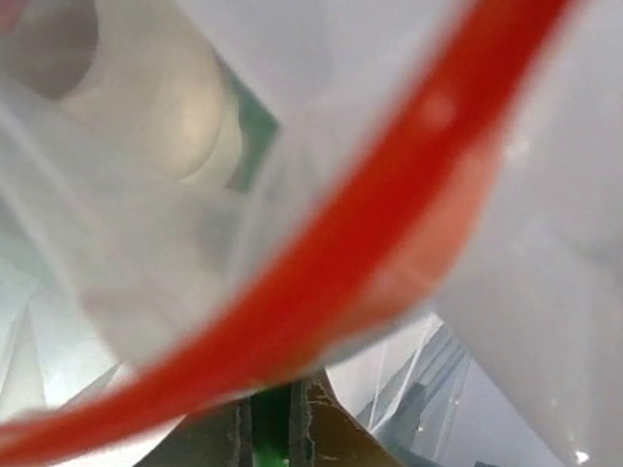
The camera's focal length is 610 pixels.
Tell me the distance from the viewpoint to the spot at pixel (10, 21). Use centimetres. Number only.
11.8
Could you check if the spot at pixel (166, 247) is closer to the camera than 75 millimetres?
No.
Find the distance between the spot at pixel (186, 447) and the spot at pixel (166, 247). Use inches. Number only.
3.9
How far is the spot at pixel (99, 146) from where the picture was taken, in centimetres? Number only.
14.5
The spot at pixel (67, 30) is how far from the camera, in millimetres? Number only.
129
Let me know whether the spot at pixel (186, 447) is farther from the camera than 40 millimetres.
Yes.
